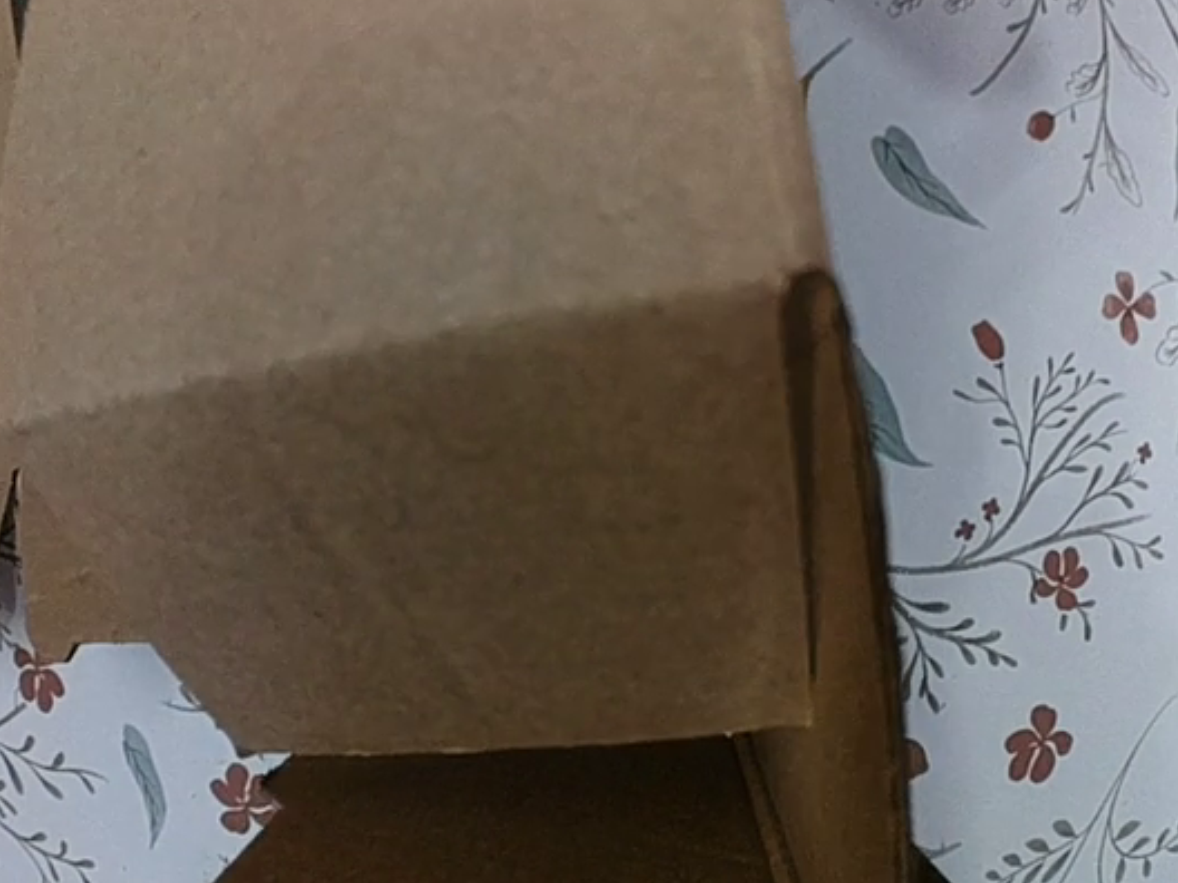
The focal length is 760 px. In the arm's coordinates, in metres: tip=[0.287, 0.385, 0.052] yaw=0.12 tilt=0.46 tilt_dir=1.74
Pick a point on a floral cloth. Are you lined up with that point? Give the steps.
Floral cloth: pixel (1069, 92)
Spot straight below the gripper: (636, 713)
Error right in the image ≈ 0.096 m
Error up in the image ≈ 0.123 m
Image right, in the arm's axes = (cos(yaw), sin(yaw)) = (cos(0.12), sin(0.12)) = (0.993, 0.120)
Image up, in the arm's axes = (-sin(yaw), cos(yaw)) = (-0.120, 0.993)
Move = error right × image right + error up × image up = 0.096 × (0.993, 0.120) + 0.123 × (-0.120, 0.993) = (0.081, 0.134) m
Goal = tip + move = (0.287, 0.385) + (0.081, 0.134) = (0.368, 0.519) m
Distance to move = √(0.081² + 0.134²) = 0.157 m
Lined up (within 0.02 m)? 0.157 ≥ 0.02, so no
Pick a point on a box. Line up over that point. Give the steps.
Box: pixel (498, 471)
Spot straight below the gripper: (636, 713)
Error right in the image ≈ -0.005 m
Error up in the image ≈ 0.048 m
Image right, in the arm's axes = (cos(yaw), sin(yaw)) = (cos(0.12), sin(0.12)) = (0.993, 0.120)
Image up, in the arm's axes = (-sin(yaw), cos(yaw)) = (-0.120, 0.993)
Move = error right × image right + error up × image up = -0.005 × (0.993, 0.120) + 0.048 × (-0.120, 0.993) = (-0.011, 0.047) m
Goal = tip + move = (0.287, 0.385) + (-0.011, 0.047) = (0.276, 0.432) m
Distance to move = √((-0.011)² + 0.047²) = 0.048 m
Lined up already (within 0.02 m)? 0.048 ≥ 0.02, so no
